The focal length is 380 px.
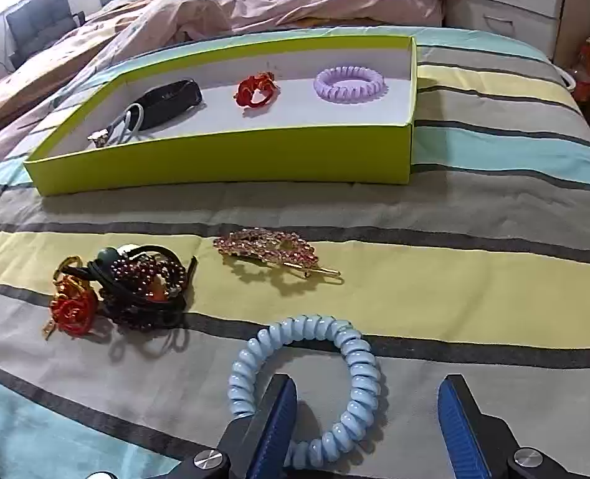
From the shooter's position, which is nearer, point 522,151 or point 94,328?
point 94,328

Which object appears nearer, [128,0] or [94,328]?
[94,328]

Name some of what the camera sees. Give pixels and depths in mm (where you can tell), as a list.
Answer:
- sparkly clip (274, 252): 159 mm
- bed (523, 258): 141 mm
- blue coil band (305, 377)

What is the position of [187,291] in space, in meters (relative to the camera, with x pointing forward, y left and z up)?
(0.165, 0.048, -0.022)

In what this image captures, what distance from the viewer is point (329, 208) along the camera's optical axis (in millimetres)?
182

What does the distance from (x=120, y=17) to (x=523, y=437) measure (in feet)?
6.779

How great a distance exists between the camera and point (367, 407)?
11.2cm

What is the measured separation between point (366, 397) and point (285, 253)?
0.070 m

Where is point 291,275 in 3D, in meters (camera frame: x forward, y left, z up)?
(0.161, 0.002, -0.015)

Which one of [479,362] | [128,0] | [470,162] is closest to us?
[479,362]

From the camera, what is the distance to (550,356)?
111mm

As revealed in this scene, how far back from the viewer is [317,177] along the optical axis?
7.62 inches

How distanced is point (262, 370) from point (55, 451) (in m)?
0.101

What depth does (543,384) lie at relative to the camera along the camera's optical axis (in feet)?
0.344

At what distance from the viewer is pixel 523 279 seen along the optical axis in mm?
135

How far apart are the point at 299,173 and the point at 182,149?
0.212ft

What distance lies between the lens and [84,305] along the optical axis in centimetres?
15.9

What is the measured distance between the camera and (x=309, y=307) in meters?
0.148
